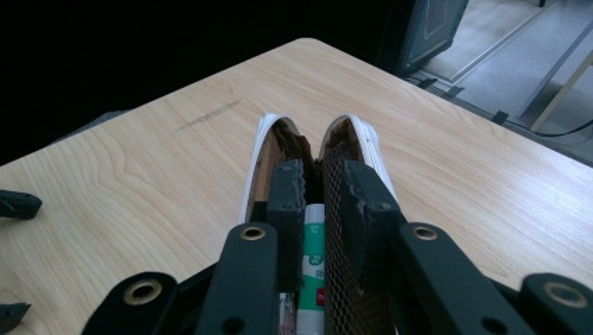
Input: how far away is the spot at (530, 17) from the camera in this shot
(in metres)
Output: I'd estimate 2.18 metres.
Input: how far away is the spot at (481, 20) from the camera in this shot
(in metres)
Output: I'd estimate 2.13 metres.
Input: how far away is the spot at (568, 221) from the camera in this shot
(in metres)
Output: I'd estimate 0.27 metres.
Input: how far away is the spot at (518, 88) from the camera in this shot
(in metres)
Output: I'd estimate 1.56 metres.
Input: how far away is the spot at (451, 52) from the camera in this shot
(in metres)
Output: I'd estimate 1.80 metres.
